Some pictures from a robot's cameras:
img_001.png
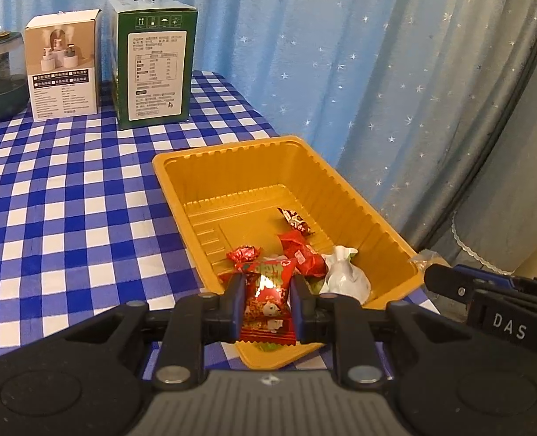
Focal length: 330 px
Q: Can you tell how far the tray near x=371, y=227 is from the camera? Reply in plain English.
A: 36.3 cm, roughly.
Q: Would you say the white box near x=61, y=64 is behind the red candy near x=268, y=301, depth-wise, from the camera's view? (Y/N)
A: Y
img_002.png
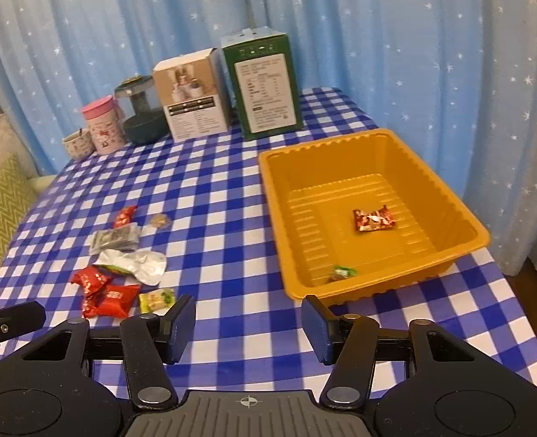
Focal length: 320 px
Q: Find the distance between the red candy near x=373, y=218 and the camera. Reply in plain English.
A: Approximately 39.9 cm.
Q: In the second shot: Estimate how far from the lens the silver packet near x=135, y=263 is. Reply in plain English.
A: 40.6 cm, roughly.
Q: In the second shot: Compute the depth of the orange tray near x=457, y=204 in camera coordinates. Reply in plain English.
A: I'd estimate 31.9 cm.
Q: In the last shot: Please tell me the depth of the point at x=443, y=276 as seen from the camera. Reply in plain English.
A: I'd estimate 32.6 cm.
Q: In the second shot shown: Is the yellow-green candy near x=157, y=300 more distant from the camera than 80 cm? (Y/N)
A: N
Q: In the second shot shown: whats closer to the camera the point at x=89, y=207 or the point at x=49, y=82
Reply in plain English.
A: The point at x=89, y=207, it seems.
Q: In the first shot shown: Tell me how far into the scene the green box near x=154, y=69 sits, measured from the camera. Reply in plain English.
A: Around 45.9 cm.
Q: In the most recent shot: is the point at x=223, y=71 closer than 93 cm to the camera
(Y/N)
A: Y
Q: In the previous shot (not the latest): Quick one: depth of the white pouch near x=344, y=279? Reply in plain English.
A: Roughly 31.3 cm.
